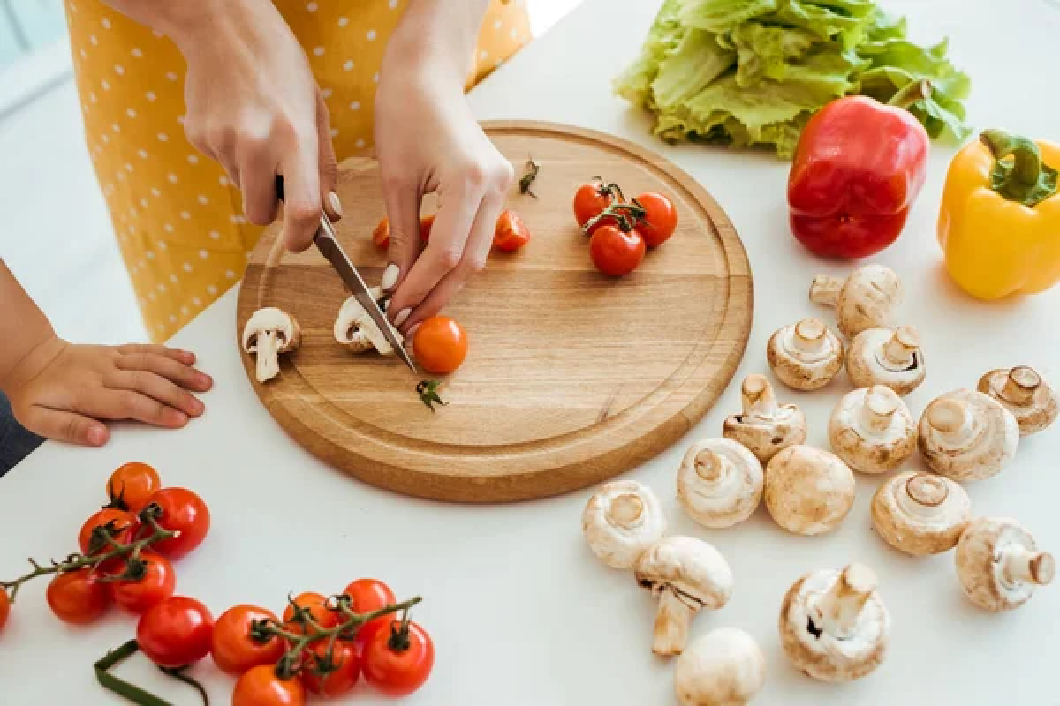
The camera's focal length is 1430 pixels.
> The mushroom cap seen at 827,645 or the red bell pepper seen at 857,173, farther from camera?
the red bell pepper
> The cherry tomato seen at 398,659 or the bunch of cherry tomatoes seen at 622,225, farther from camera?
the bunch of cherry tomatoes
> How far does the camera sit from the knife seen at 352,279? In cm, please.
80.7 centimeters
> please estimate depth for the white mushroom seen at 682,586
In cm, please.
70.3 centimeters
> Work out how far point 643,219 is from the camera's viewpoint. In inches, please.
34.7 inches
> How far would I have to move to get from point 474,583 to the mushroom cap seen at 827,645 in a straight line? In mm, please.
186 millimeters
